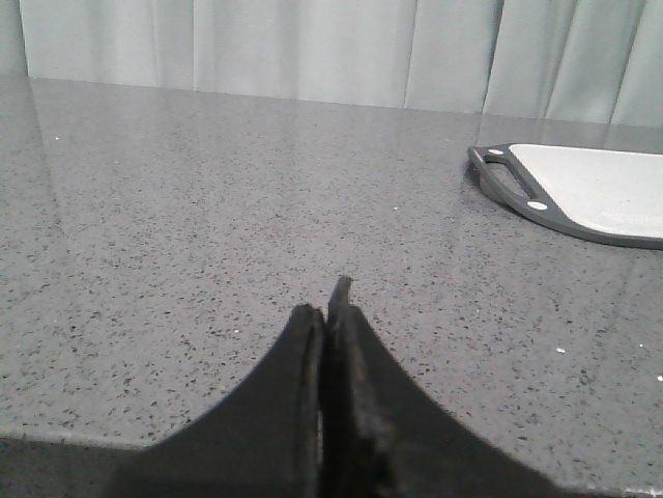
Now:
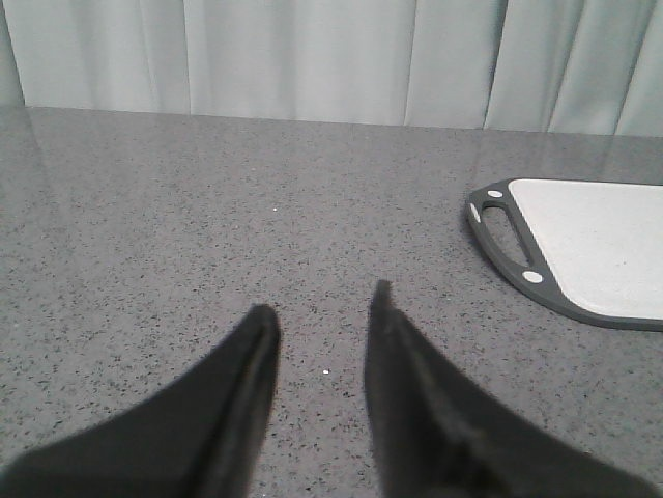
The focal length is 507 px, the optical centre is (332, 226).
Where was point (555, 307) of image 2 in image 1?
[561, 228]
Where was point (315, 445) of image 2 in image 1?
hidden
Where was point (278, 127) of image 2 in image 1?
[279, 105]
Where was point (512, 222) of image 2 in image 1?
[514, 172]
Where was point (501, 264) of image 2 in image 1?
[505, 193]
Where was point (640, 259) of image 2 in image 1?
[644, 199]
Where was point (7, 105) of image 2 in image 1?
[11, 80]
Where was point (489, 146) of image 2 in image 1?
[488, 126]
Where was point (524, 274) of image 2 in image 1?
[529, 203]
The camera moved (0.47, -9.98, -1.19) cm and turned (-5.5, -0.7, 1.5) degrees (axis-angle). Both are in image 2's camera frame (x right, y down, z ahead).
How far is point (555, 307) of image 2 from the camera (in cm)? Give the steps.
Same point in image 1: (561, 228)
Lens distortion: small
Corrected for the turn = (561, 228) rotated by (5.5, 0.7, -1.5) degrees = (569, 173)
Parallax in y = 173 - 307 = -134 px
Pixels from centre = 173 - 226 = -53 px
Depth = (focal length * move down - pixels from centre * move ahead) / parallax = (507 * (-9.98) - (-53) * (-1.19)) / (-134) = (-5059.86 - 63.07) / (-134) = -5122.93 / (-134) = 38.2 cm
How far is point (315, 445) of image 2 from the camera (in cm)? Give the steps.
Same point in image 1: hidden, so can't triangulate
Estimated depth ~ 28.0 cm
